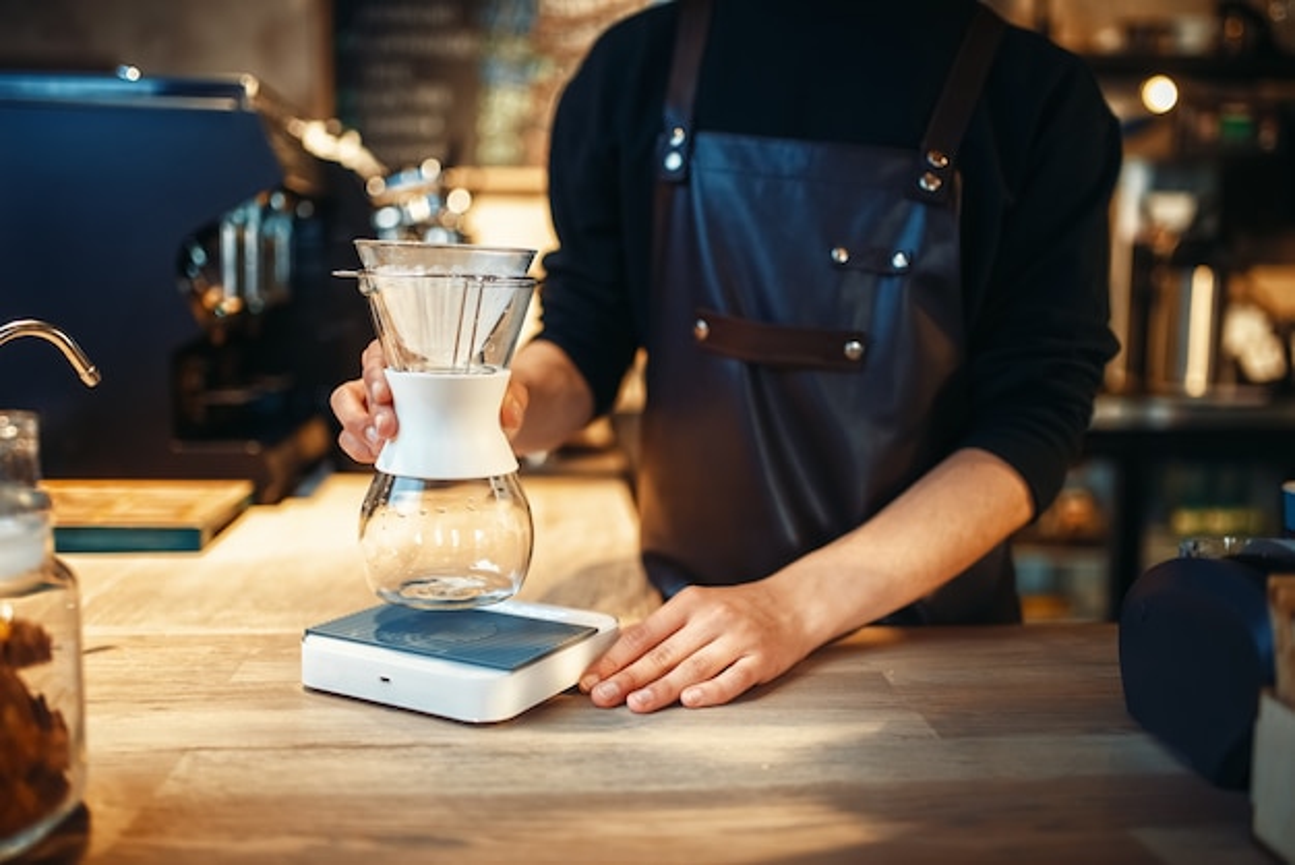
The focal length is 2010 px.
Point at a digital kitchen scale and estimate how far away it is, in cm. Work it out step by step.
Location: (456, 659)
Edges: (303, 663), (613, 638)
Apparent span = √((613 − 303)² + (663 − 638)²) = 311 px
True span ≈ 19.0 cm
Distance = focal length × true span / apparent span = 2010 × 19.0 / 311 = 122.8 cm
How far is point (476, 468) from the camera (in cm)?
121.7
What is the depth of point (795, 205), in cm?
162.4
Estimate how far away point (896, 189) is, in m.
1.604
